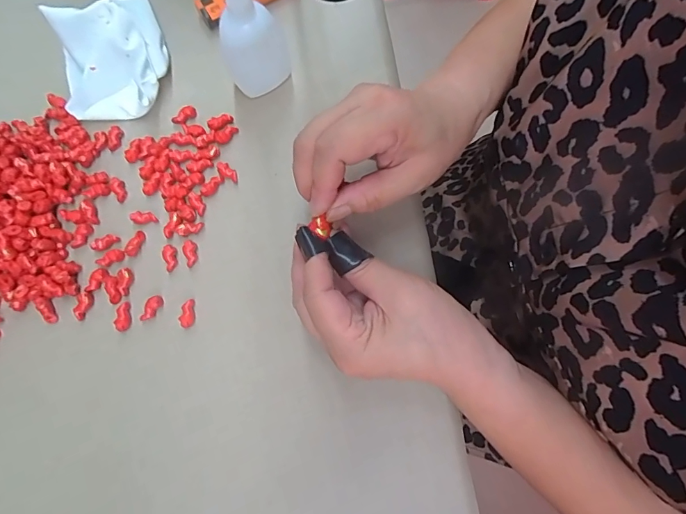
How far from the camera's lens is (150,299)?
0.27m

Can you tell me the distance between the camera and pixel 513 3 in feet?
0.98

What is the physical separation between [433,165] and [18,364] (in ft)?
0.96

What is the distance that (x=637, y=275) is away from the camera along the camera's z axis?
187mm

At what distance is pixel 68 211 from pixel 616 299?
1.116ft

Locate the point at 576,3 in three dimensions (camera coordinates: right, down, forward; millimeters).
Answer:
(132, -143, 225)

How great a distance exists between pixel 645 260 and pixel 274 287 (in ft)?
0.68

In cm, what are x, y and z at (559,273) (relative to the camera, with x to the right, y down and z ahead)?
(11.8, 0.9, 21.9)

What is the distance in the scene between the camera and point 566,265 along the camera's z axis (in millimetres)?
212

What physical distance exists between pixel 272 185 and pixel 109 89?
0.14 meters

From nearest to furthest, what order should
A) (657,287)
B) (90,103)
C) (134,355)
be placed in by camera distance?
(657,287), (134,355), (90,103)

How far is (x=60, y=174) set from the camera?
287 mm

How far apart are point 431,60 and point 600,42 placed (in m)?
1.24

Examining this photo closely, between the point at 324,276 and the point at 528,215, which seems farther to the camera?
the point at 528,215

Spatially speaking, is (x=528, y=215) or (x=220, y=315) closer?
(x=528, y=215)

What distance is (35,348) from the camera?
0.27 meters

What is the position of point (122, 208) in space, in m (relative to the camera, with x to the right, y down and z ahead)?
(-0.156, -0.035, 0.292)

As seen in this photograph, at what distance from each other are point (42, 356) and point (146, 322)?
70 millimetres

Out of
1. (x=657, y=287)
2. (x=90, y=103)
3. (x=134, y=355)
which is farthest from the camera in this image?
(x=90, y=103)

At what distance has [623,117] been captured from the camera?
0.644ft

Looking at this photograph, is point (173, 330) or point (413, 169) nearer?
point (413, 169)

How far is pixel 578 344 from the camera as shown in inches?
8.61

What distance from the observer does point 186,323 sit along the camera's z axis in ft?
0.88
